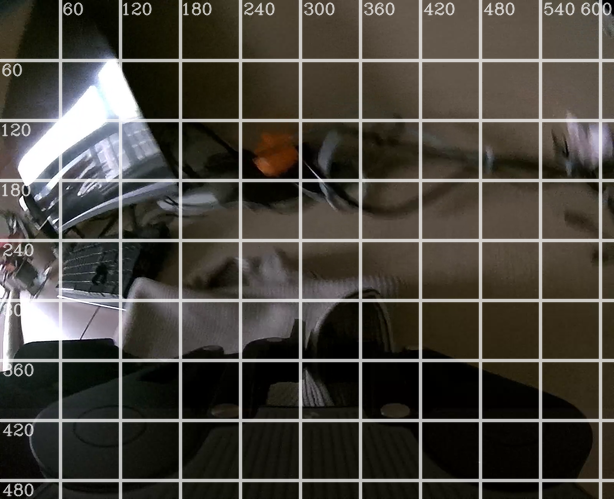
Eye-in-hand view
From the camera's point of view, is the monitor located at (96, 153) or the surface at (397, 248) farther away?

the monitor located at (96, 153)

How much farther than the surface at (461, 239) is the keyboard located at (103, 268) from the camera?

15.1cm

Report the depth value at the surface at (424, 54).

19.8cm

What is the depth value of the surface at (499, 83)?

18.3cm

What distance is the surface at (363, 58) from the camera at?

22.6cm

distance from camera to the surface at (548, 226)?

17.8cm

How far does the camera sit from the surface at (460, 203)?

23.1cm

